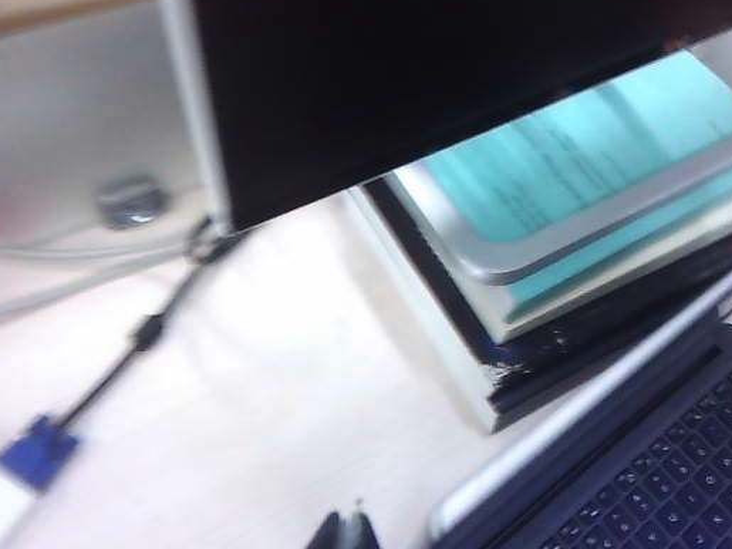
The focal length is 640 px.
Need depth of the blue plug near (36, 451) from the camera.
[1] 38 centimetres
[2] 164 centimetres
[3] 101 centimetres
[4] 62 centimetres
[1]
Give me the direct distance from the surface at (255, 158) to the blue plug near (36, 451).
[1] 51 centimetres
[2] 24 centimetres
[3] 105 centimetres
[2]
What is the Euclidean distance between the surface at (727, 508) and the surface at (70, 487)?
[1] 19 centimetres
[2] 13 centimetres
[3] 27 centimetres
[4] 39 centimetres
[4]
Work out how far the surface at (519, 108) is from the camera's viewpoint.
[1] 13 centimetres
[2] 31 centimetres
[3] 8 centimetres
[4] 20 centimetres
[2]
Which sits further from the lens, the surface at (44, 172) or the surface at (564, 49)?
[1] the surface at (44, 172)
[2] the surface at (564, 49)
[1]
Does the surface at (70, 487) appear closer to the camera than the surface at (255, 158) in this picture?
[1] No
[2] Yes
[1]
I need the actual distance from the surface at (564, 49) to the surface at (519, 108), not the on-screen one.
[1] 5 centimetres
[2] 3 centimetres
[2]
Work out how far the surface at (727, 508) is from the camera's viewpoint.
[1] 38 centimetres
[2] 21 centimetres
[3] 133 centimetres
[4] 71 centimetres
[1]
